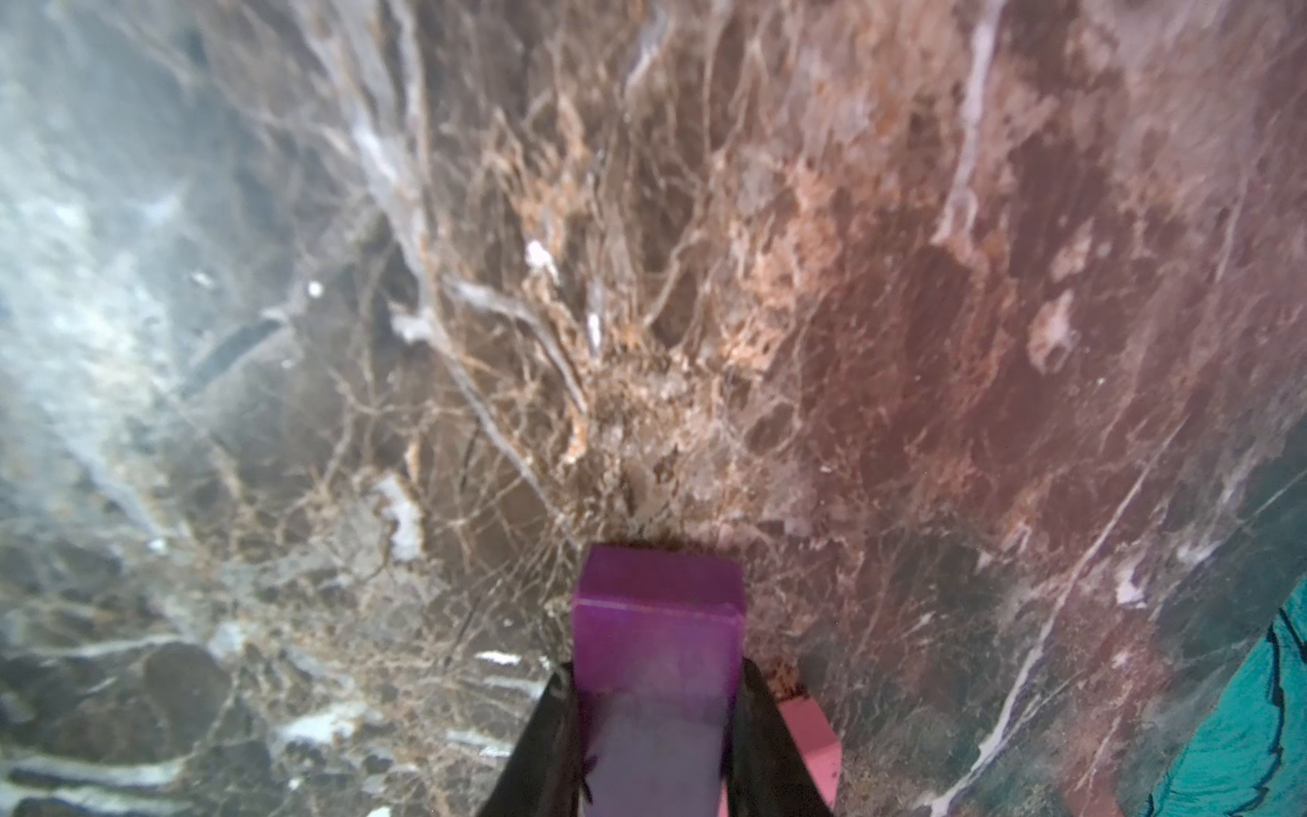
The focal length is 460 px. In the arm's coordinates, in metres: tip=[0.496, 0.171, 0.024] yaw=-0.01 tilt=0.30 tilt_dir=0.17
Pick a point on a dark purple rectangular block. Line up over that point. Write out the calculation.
Dark purple rectangular block: pixel (657, 615)
Where the gripper would land: (650, 681)
Error right in the image ~ -0.002 m
Error up in the image ~ 0.027 m
Image right, in the arm's axes = (cos(yaw), sin(yaw)) = (cos(-0.01), sin(-0.01)) = (1.000, -0.010)
Image up, in the arm's axes = (-sin(yaw), cos(yaw)) = (0.010, 1.000)
Move = error right * image right + error up * image up = -0.002 * (1.000, -0.010) + 0.027 * (0.010, 1.000) = (-0.002, 0.027) m
New position = tip + move = (0.496, 0.171) + (-0.002, 0.027) = (0.494, 0.198) m
Length of the move = sqrt((-0.002)**2 + 0.027**2) = 0.027 m
Lined up to begin with (within 0.02 m)? 0.027 >= 0.02, so no
